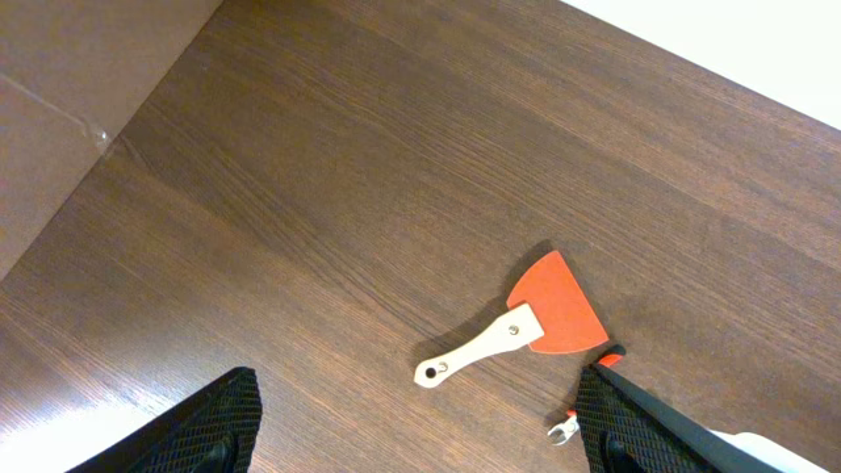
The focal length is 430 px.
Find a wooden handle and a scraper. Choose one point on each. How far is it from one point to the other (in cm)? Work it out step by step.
Wooden handle: at (515, 329), depth ≈ 41.2 cm
Scraper: at (549, 322), depth ≈ 41.3 cm
Difference across the image ≈ 3.4 cm
Depth difference = 41.3 - 41.2 = 0.1 cm
Total distance = √(difference across the image² + depth difference²) = √(3.4² + 0.1²) = 3.4 cm
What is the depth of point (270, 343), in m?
0.428
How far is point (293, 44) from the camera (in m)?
0.504
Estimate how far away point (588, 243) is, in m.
0.440
